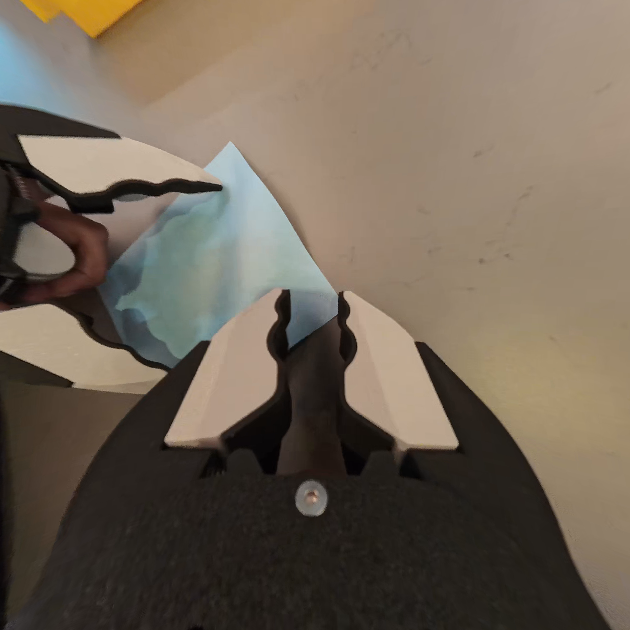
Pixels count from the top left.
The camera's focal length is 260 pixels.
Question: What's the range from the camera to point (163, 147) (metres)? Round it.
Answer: 0.21 metres

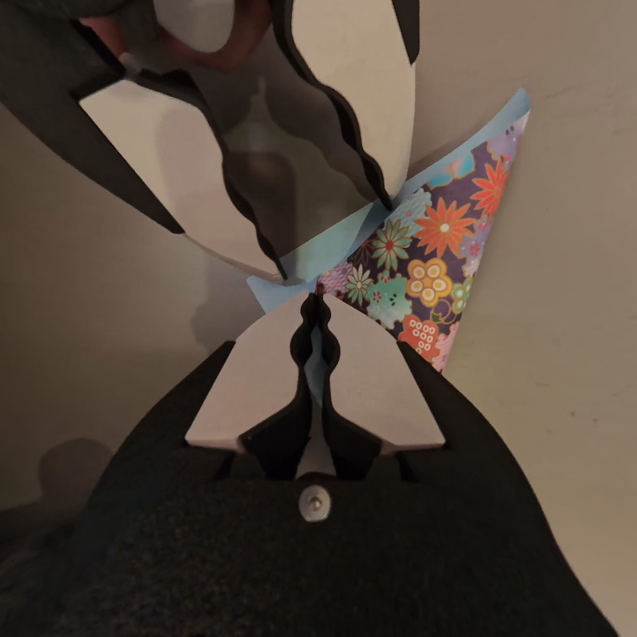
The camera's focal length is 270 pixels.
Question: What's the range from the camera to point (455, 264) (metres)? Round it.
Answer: 0.10 metres

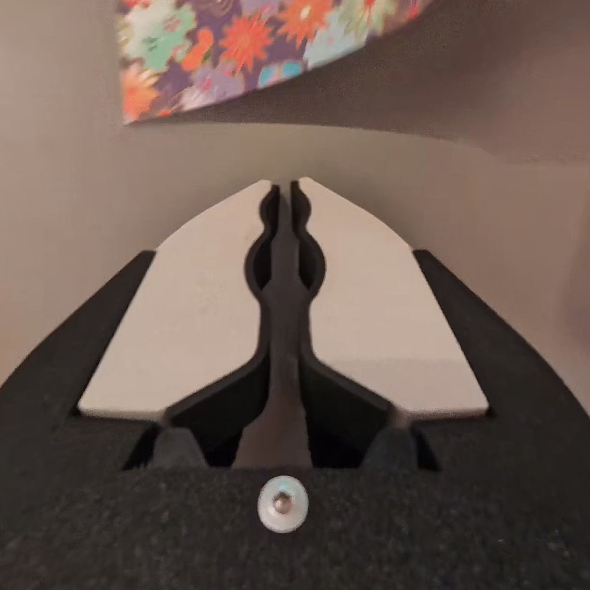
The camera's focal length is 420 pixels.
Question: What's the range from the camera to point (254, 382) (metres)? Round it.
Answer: 0.07 metres

